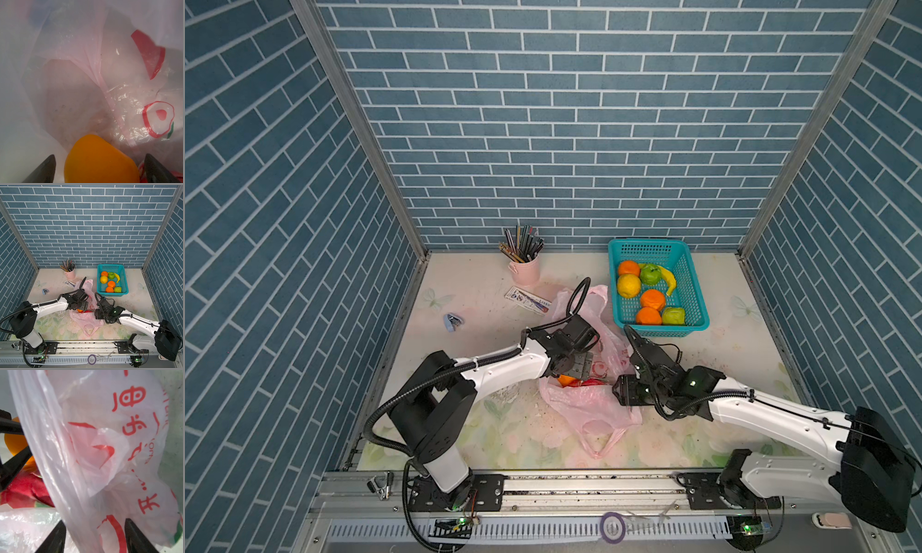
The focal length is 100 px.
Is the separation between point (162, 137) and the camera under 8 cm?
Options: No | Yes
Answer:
No
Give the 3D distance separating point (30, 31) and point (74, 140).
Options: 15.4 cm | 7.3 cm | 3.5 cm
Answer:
15.4 cm
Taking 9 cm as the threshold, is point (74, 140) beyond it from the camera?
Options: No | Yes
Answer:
Yes
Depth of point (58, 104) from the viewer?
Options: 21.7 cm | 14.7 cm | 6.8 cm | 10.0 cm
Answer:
14.7 cm
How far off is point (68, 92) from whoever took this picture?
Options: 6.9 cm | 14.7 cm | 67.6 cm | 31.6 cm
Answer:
14.7 cm
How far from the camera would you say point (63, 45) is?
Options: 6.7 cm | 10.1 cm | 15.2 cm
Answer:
15.2 cm
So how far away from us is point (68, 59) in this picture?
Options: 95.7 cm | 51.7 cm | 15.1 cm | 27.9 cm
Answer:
15.1 cm
